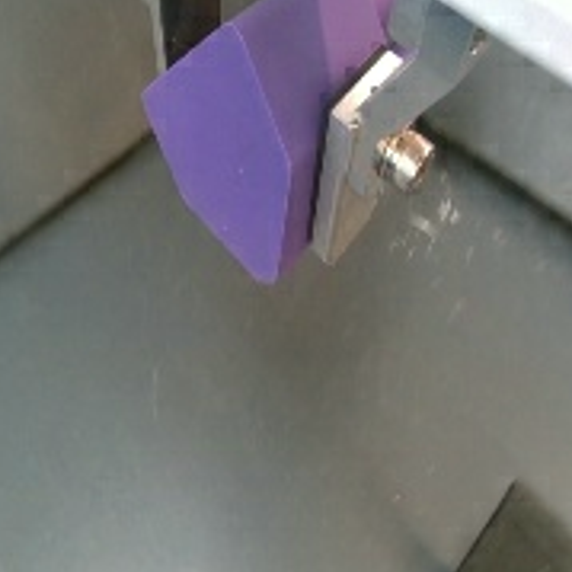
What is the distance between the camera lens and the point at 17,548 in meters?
0.174

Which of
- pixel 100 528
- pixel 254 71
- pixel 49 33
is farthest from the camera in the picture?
pixel 49 33

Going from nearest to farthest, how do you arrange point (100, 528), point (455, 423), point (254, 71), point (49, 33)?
point (254, 71)
point (100, 528)
point (455, 423)
point (49, 33)

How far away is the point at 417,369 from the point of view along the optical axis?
216 mm

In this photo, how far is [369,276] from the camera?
9.29 inches

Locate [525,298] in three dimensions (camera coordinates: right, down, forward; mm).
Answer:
(107, 4, 235)

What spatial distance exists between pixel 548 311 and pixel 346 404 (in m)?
0.099

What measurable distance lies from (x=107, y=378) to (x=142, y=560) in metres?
0.058

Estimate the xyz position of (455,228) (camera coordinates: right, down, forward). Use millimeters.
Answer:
(82, -21, 251)

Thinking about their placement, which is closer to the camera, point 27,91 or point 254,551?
point 254,551

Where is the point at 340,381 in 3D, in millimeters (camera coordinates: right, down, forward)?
(22, 29, 212)

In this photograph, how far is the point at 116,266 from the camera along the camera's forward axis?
0.757 feet

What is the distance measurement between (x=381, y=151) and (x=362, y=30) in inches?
1.15

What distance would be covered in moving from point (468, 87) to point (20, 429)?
9.60 inches

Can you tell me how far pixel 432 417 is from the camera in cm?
20.7

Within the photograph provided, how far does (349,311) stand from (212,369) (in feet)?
0.210

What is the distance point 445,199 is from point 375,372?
87 mm

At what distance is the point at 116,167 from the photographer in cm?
26.0

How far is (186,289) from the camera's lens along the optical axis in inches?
8.96

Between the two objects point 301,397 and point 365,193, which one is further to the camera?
point 301,397

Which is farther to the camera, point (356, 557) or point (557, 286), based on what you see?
point (557, 286)

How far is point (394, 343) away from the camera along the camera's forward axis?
0.221 m

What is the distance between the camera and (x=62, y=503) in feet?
0.597
